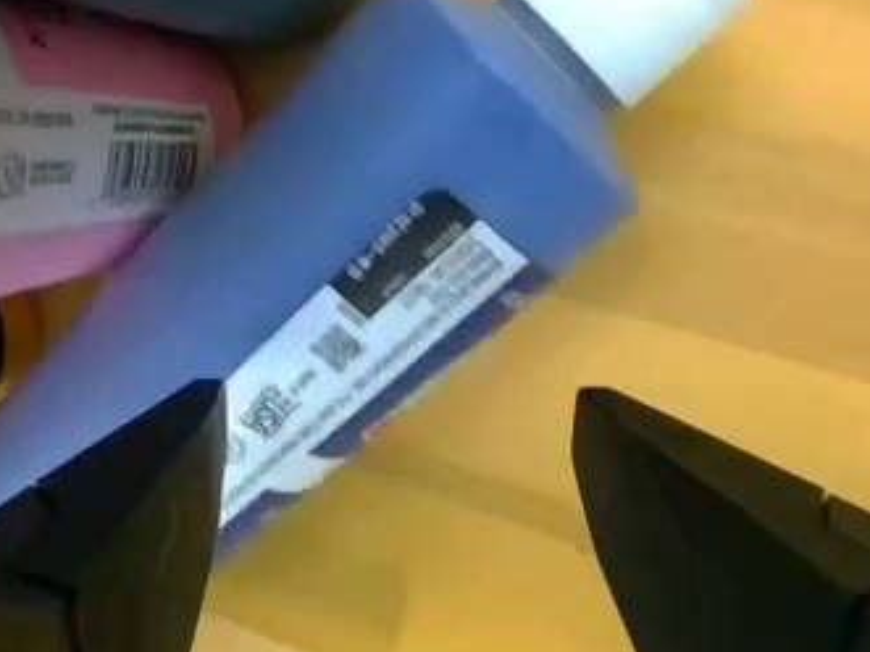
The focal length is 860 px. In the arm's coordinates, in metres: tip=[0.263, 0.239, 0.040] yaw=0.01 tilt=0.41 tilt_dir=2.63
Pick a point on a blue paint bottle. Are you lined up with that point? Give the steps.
Blue paint bottle: at (350, 322)
Spot straight below the gripper: (417, 401)
Gap right in the image ≈ -0.008 m
Gap up in the image ≈ 0.011 m
Image right, in the arm's axes = (cos(yaw), sin(yaw)) = (cos(0.01), sin(0.01)) = (1.000, 0.010)
Image up, in the arm's axes = (-sin(yaw), cos(yaw)) = (-0.010, 1.000)
Move = gap right · image right + gap up · image up = -0.008 · (1.000, 0.010) + 0.011 · (-0.010, 1.000) = (-0.008, 0.011) m
Goal = tip + move = (0.263, 0.239) + (-0.008, 0.011) = (0.255, 0.250) m
Distance to move = √((-0.008)² + 0.011²) = 0.014 m
Lined up (within 0.02 m)? 0.014 < 0.02, so yes
